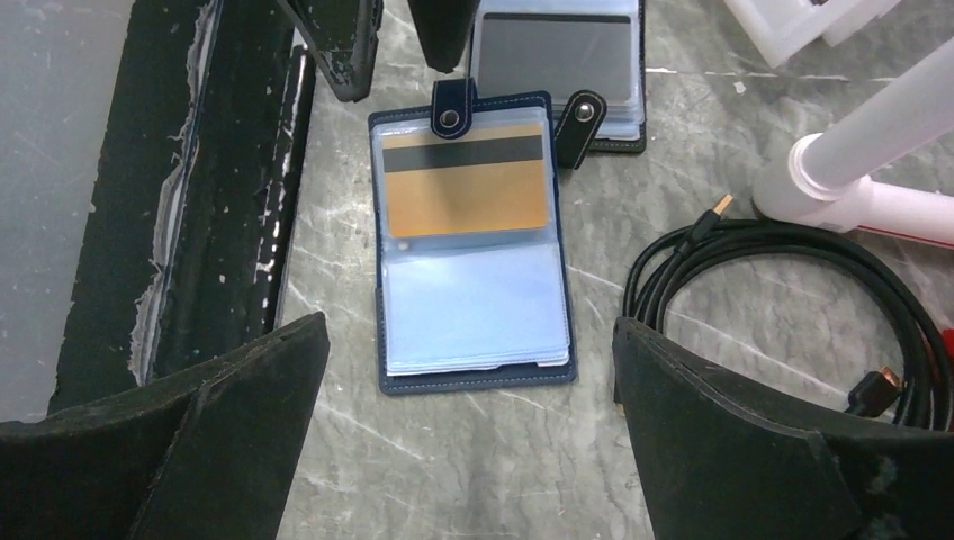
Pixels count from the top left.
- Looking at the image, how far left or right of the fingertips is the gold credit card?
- 0.6 centimeters left
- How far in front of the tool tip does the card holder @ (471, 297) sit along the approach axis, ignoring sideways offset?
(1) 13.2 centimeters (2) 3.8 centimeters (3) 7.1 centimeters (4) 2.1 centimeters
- (3) 7.1 centimeters
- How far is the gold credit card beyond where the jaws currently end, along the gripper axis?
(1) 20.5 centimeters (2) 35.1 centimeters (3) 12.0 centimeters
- (3) 12.0 centimeters
